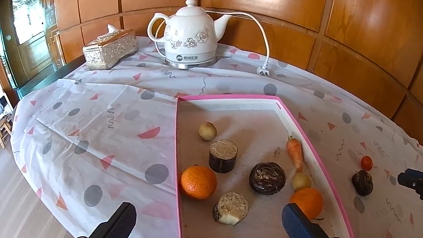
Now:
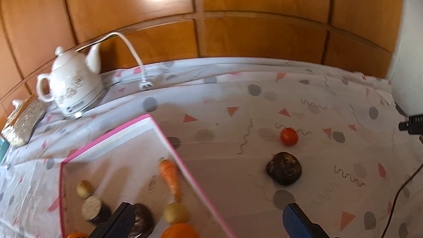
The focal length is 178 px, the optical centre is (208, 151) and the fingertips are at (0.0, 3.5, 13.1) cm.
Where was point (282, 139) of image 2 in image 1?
[362, 163]
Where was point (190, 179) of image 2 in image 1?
[314, 161]
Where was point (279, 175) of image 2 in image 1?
[361, 185]
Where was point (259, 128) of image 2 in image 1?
[348, 148]
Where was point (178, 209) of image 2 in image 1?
[307, 179]
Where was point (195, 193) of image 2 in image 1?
[313, 173]
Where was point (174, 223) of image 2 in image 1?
[306, 188]
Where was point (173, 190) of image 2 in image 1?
[298, 164]
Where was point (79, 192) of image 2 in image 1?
[203, 131]
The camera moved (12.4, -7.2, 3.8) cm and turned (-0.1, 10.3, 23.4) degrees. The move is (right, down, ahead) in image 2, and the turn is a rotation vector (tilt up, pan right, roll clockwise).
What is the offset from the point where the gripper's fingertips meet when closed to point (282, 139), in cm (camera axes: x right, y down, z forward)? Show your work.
Same point in image 1: (362, 163)
Lens distortion: too large to triangulate
Estimated depth ≈ 26.2 cm
Right of the camera ≈ 11.6 cm
Down from the camera ≈ -1.9 cm
Offset = (right, down, depth) - fingertips = (11.6, -1.9, 26.2) - (0.0, 3.5, 13.1) = (11.6, -5.4, 13.1) cm
Is that point where the fingertips would close? no
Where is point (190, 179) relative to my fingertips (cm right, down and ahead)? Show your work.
Same point in image 1: (314, 161)
Lens distortion: too large to triangulate
Estimated depth ≈ 19.7 cm
Right of the camera = (x - centre x) × depth / focal length = (190 - 208) × 19.7 / 178 = -2.0 cm
Down from the camera = (y - centre y) × depth / focal length = (179 - 151) × 19.7 / 178 = 3.1 cm
Offset = (right, down, depth) - fingertips = (-2.0, 3.1, 19.7) - (0.0, 3.5, 13.1) = (-2.0, -0.4, 6.6) cm
Is that point where the fingertips would close? no
